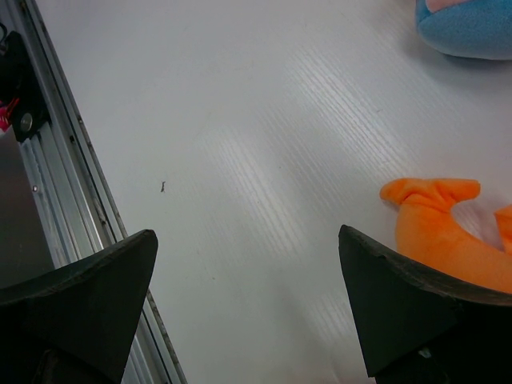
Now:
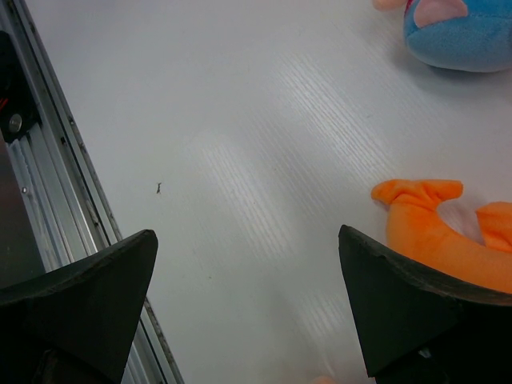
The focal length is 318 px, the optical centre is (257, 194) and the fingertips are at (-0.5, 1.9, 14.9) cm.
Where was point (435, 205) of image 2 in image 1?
[449, 206]
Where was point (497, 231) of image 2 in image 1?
out of view
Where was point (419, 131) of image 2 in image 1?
[433, 126]
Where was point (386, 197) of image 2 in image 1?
[396, 197]
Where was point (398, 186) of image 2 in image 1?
[409, 185]
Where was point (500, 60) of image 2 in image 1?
out of view
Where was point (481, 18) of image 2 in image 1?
out of view
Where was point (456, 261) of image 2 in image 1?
[471, 268]
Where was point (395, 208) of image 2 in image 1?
[405, 209]
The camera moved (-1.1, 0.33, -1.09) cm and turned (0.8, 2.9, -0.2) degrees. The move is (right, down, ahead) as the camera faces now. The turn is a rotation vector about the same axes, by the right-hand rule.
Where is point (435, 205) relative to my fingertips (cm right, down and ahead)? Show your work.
Same point in image 1: (449, 206)
Lens distortion: small
With the camera's turn undone = (449, 206) rotated by (-0.8, -2.9, 0.2) degrees = (428, 211)
Shift in x = 428 - 435 = -7 px, too small to triangulate
Depth by eye ~ 21.3 cm
Right of the camera ~ 12.1 cm
Down from the camera ~ 0.7 cm
Offset = (right, down, depth) - fingertips = (12.1, 0.7, 21.3) - (-0.5, 1.9, 14.9) = (12.6, -1.2, 6.4) cm
Between the fingers? no
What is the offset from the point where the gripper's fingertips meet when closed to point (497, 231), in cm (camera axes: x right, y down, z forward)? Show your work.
Same point in image 1: out of view, so can't triangulate
Depth by eye ~ 19.1 cm
Right of the camera ~ 14.6 cm
Down from the camera ~ 2.3 cm
Offset = (right, down, depth) - fingertips = (14.6, 2.3, 19.1) - (-0.5, 1.9, 14.9) = (15.1, 0.4, 4.2) cm
Between the fingers? no
